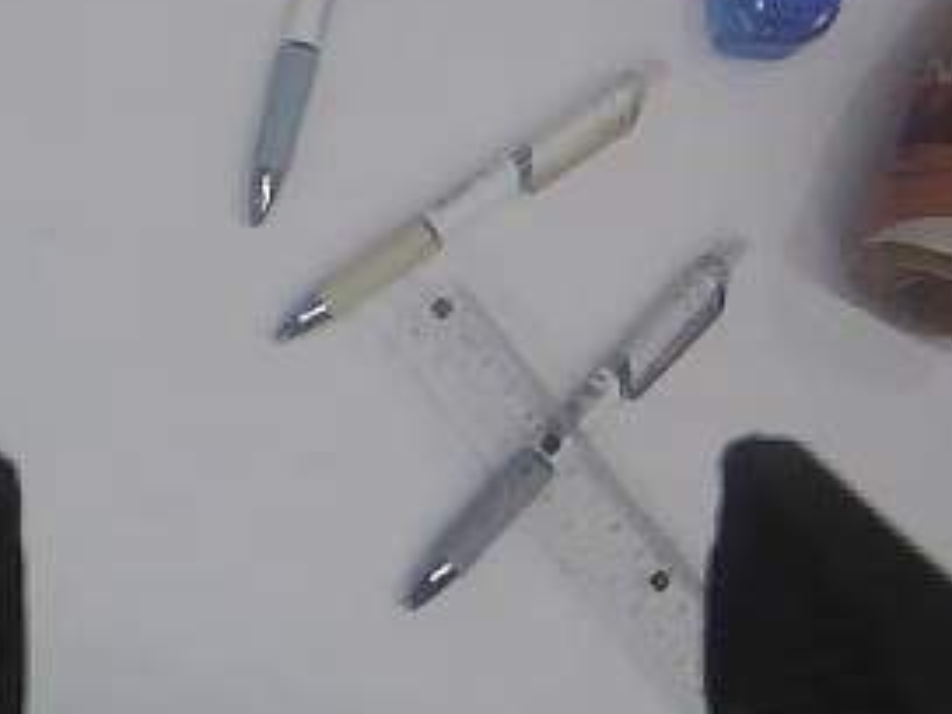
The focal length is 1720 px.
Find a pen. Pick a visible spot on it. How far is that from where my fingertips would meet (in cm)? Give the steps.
Where the fingertips would meet: pixel (370, 568), depth: about 12.0 cm
Pen: pixel (603, 120), depth: about 51.8 cm
Forward = object depth - fingertip depth = 51.8 - 12.0 = 39.8 cm
Right of the fingertips: about 7.8 cm
Down from the fingertips: about -3.0 cm
Total distance = sqrt(forward^2 + right^2 + down^2) = sqrt(39.8^2 + 7.8^2 + (-3.0)^2) = 40.7 cm
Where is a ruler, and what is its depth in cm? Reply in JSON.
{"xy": [610, 547], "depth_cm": 49.0}
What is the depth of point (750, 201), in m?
0.529
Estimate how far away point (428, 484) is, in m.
0.485
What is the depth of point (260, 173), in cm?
49.3
